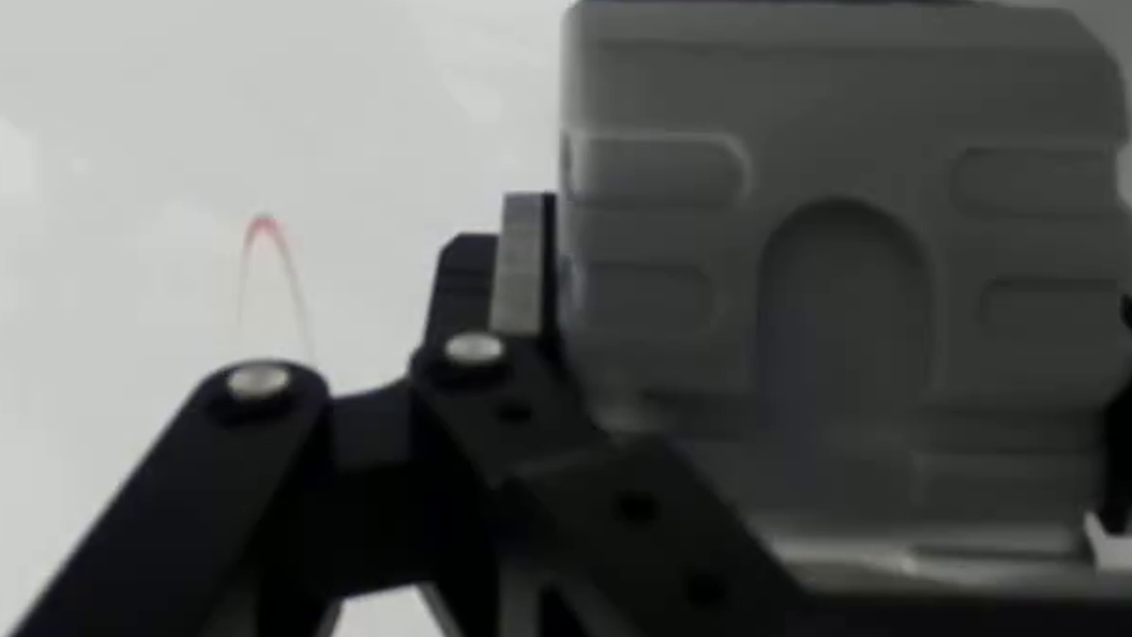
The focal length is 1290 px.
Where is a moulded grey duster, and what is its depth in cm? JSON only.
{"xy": [842, 153], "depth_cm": 13.8}
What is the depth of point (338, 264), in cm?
27.0
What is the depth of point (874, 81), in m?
0.138
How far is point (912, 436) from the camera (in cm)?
13.8
